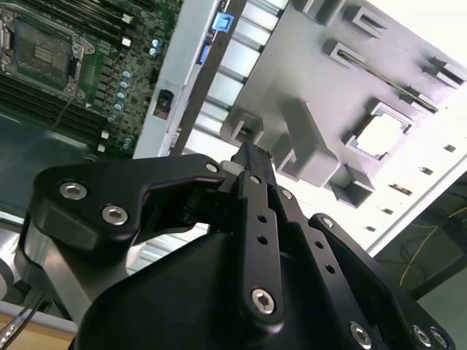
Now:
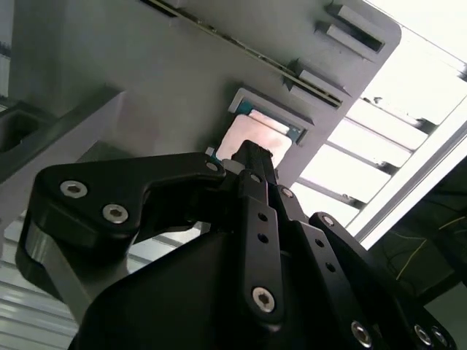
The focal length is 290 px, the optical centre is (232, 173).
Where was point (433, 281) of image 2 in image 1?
[441, 266]
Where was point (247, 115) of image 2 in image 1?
[380, 118]
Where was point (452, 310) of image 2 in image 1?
[460, 291]
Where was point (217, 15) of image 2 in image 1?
[372, 64]
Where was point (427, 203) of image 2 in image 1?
hidden
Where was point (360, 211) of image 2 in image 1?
[429, 177]
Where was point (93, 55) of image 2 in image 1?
[295, 84]
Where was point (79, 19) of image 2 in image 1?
[294, 65]
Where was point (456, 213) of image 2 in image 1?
[464, 202]
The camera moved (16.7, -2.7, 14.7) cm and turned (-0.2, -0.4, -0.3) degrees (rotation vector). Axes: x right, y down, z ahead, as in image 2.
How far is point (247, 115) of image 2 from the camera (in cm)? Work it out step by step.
In image 1: (380, 118)
Lens distortion: small
With the camera's turn undone = (380, 118) rotated by (0.2, 0.4, 0.3) degrees = (383, 118)
Disparity in x = 383 - 247 = 136 px
Pixels from centre = 383 - 232 = 151 px
Depth = (focal length * move right - pixels from centre * move ahead) / disparity = (290 * 16.7 - 151 * 14.7) / 136 = (4843 - 2219.7) / 136 = 2623.3 / 136 = 19.3 cm
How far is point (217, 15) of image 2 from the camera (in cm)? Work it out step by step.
In image 1: (372, 64)
Lens distortion: small
With the camera's turn undone = (372, 64) rotated by (0.2, 0.4, 0.3) degrees = (375, 63)
Disparity in x = 375 - 217 = 158 px
Pixels from centre = 375 - 232 = 143 px
Depth = (focal length * move right - pixels from centre * move ahead) / disparity = (290 * 16.7 - 143 * 14.7) / 158 = (4843 - 2102.1) / 158 = 2740.9 / 158 = 17.3 cm
